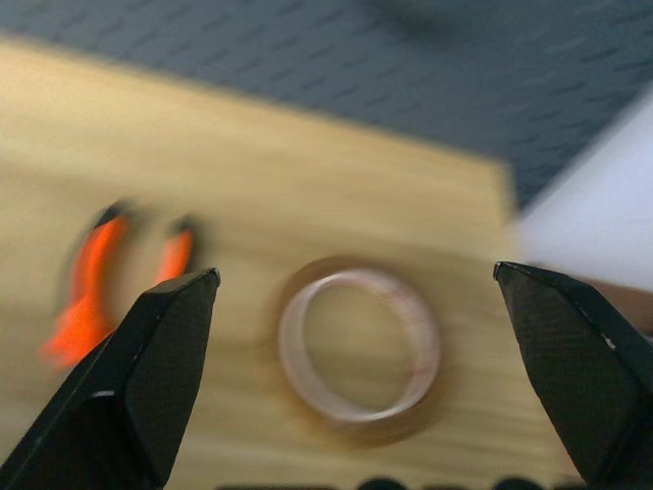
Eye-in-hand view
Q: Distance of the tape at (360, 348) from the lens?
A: 22.9 cm
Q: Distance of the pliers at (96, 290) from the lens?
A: 20.2 cm
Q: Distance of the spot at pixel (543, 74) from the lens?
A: 27.5 cm
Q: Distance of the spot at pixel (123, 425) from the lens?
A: 6.1 cm
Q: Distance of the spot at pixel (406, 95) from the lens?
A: 29.8 cm
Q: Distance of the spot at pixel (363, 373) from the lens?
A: 22.2 cm
